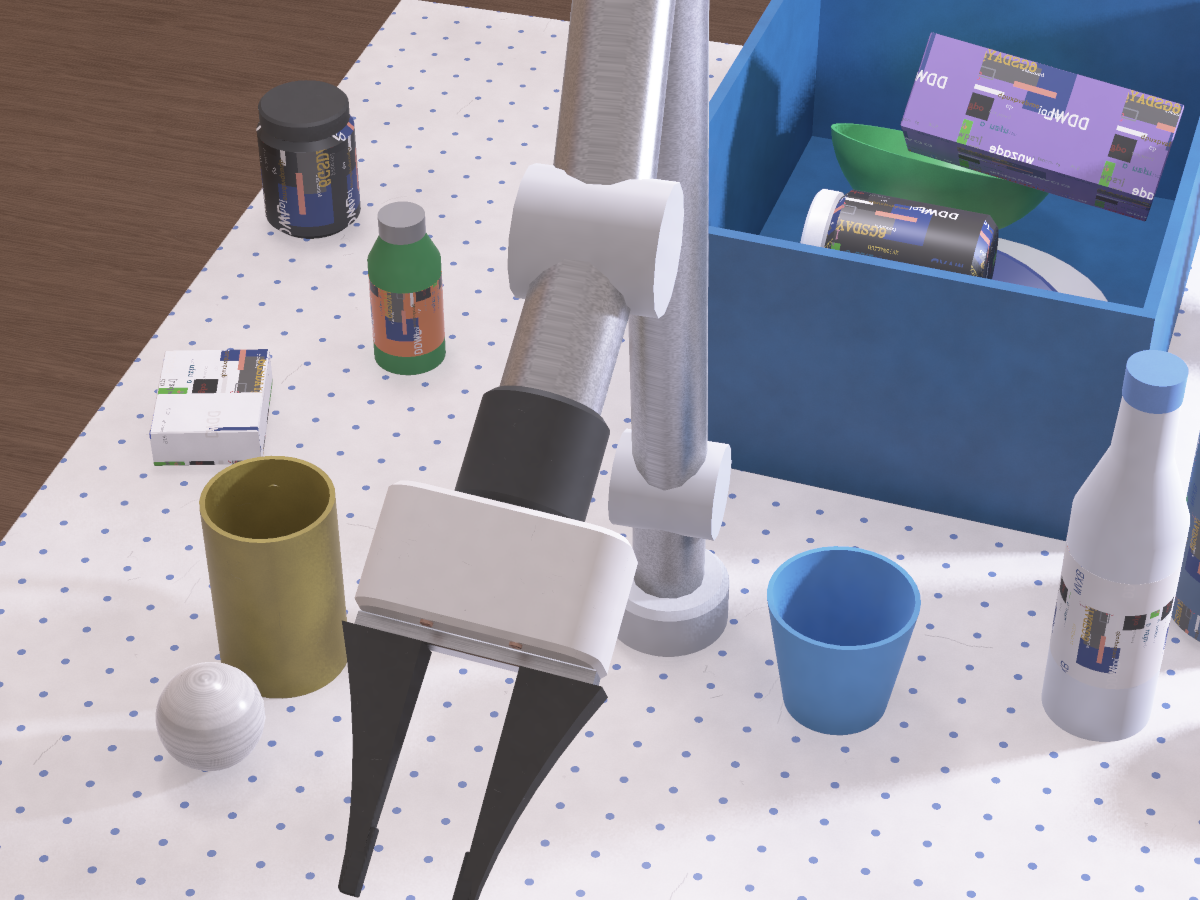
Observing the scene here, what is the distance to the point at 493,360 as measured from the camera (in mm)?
1556

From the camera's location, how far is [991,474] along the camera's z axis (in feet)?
4.60

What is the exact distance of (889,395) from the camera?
139.3 centimetres

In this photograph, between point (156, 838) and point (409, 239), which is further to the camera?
point (409, 239)

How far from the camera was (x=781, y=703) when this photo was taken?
130.9 centimetres

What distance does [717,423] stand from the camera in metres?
1.45

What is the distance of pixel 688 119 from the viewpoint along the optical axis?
1099 mm

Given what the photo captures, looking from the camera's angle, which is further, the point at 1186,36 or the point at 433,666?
the point at 1186,36

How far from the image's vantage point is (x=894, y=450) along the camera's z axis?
1.42 m

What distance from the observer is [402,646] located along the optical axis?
0.87 meters

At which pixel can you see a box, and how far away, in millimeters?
[211,407], 1473 millimeters

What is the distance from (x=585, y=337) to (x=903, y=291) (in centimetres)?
49.2

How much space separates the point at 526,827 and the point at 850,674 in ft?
0.62

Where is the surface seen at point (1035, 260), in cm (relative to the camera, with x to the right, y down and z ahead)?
(29.7, -12.9, 161.8)

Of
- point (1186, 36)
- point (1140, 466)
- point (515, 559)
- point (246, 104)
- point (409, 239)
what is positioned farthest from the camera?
point (246, 104)

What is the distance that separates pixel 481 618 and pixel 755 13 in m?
2.57

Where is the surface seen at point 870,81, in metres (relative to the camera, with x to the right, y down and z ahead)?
(0.197, -0.268, 1.725)

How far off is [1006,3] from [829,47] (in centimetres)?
13.6

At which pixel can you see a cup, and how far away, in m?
(840, 615), 1.315 m
